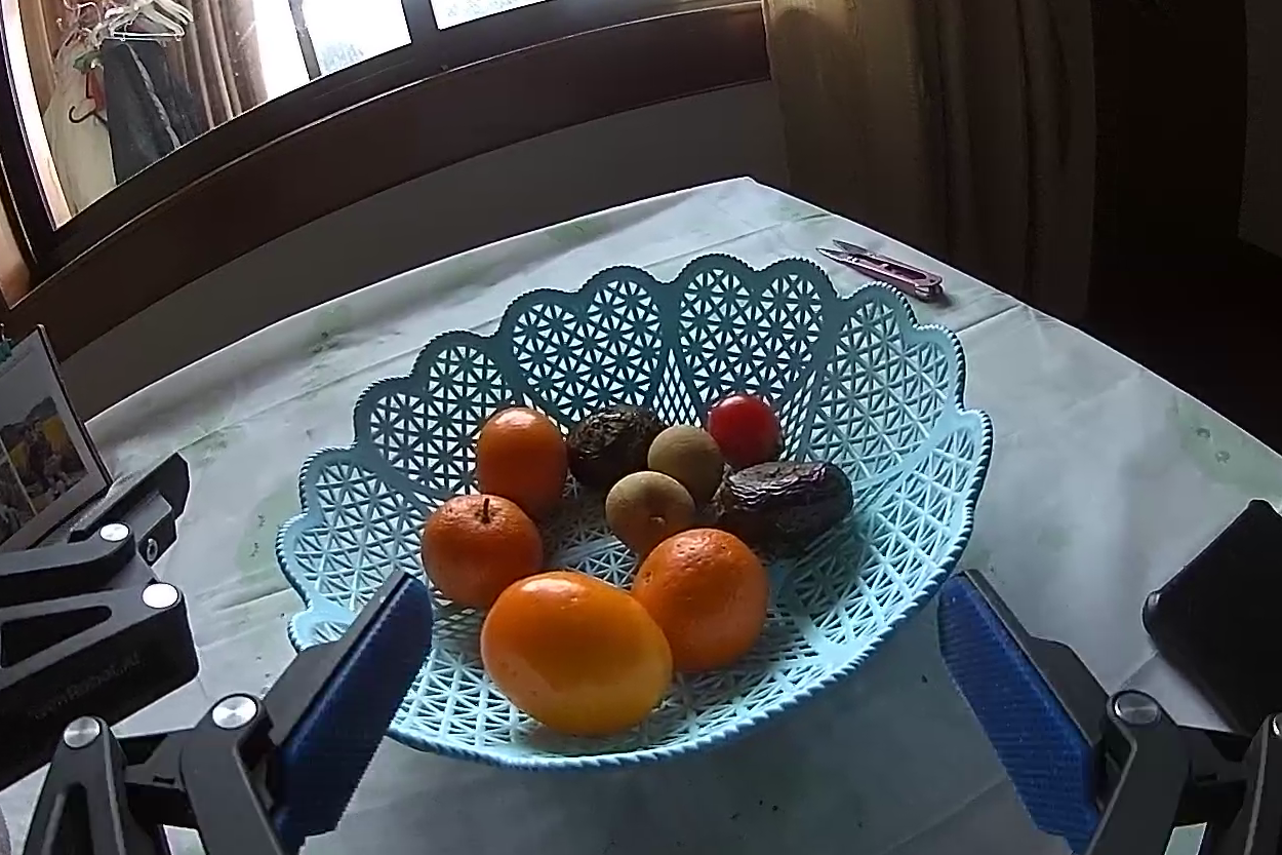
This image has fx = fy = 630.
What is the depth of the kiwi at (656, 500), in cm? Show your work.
Actual size ~ 2.6 cm
Edges: (613, 531), (681, 484)
Size in the image = sqrt((681 - 613)**2 + (531 - 484)**2) = 83 px
Distance = focal length * actual size / size in the image = 630 * 2.6 / 83 = 19.7 cm
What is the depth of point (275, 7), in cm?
61.3
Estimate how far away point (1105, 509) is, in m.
0.18
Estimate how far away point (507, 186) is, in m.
0.74
